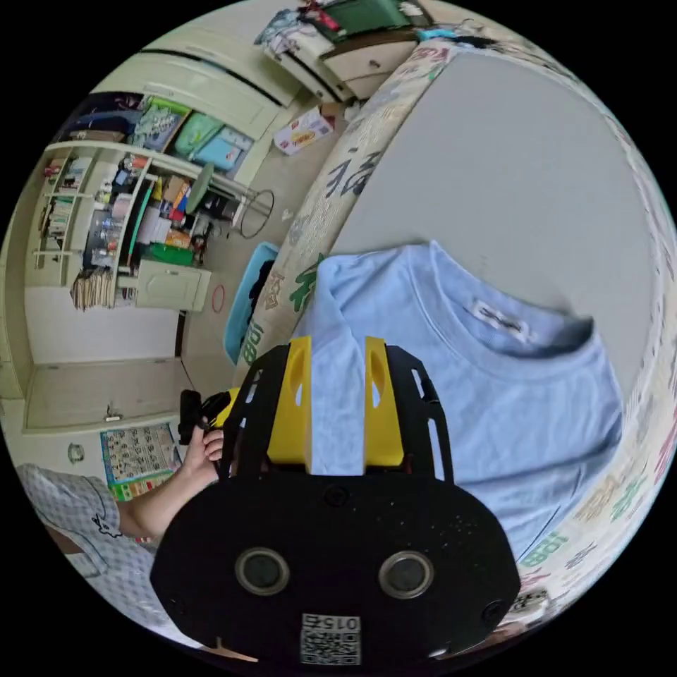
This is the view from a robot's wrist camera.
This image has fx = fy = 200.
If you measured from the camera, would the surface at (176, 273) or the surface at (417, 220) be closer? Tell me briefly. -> The surface at (417, 220) sits closer.
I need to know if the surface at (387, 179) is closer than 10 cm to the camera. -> No.
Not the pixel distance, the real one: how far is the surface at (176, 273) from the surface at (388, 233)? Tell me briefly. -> Roughly 210.2 cm in a straight line.
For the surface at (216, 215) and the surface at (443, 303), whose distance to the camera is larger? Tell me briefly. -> The surface at (216, 215) is the farther one.
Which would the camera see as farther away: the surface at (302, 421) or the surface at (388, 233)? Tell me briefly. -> The surface at (388, 233).
